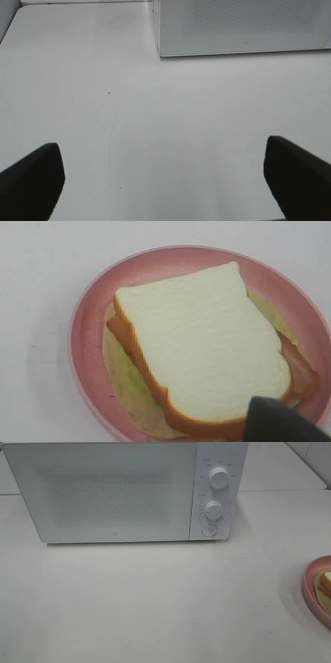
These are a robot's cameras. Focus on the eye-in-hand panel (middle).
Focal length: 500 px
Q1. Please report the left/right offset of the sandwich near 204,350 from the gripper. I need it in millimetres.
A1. Lining my fingers up with the sandwich near 204,350 takes a sideways move of 80 millimetres to the right.

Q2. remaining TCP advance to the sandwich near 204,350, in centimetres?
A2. For the fingertips to be even with the sandwich near 204,350, the arm must advance 22.3 centimetres.

